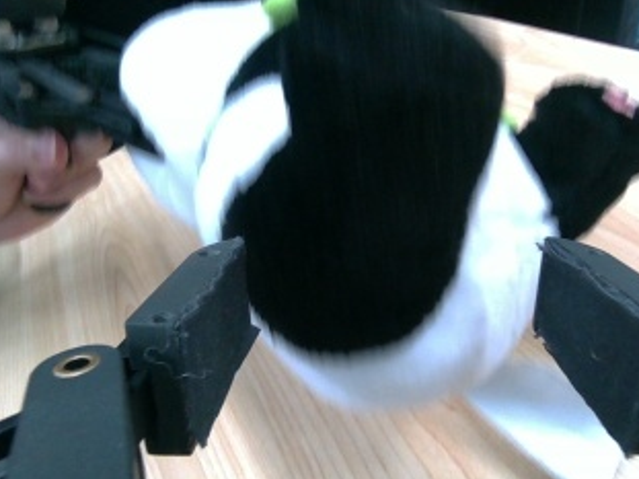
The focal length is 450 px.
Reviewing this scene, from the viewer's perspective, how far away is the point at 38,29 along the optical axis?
0.836ft

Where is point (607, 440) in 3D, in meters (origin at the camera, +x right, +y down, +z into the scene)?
(0.125, 0.087, 0.182)

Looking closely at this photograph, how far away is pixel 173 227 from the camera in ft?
1.286

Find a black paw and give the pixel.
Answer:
(588, 138)

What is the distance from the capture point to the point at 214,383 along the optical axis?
8.2cm

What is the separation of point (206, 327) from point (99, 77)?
0.753ft

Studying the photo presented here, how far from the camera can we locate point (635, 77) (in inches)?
13.74

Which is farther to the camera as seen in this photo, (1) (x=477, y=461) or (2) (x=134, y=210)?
(2) (x=134, y=210)

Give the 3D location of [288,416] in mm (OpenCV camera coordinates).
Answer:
(-16, 93, 238)

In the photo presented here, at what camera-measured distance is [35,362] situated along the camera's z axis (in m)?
0.325

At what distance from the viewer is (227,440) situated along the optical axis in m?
0.239

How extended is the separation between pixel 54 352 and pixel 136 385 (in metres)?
0.309

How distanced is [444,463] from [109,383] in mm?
180

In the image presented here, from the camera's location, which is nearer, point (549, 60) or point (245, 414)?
point (245, 414)

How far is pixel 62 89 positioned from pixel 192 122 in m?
0.083

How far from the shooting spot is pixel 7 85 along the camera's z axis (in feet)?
0.704

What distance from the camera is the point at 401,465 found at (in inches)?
8.00
